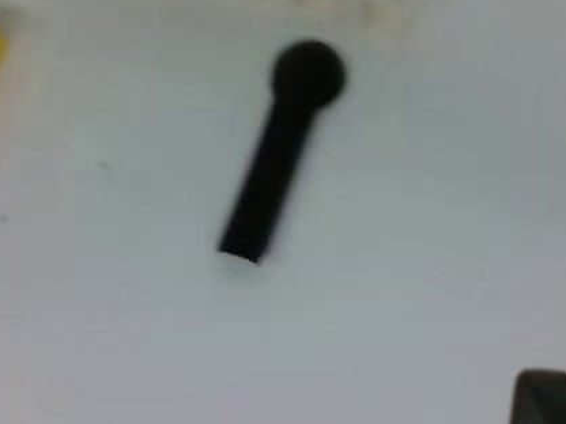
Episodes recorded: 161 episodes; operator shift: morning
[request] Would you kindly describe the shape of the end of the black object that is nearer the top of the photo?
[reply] Round
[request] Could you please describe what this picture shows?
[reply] A slightly blurry view shows a black object with a round head and a straight handle on a pale surface, with a bit of yellow at the left edge and a dark shape in the bottom right corner.
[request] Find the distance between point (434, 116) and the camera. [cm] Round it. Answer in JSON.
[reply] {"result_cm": 43}
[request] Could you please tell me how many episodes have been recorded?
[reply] 161 episodes have been recorded.
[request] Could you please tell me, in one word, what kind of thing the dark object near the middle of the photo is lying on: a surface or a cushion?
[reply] Surface
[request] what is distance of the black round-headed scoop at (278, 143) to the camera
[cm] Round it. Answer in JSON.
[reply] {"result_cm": 42}
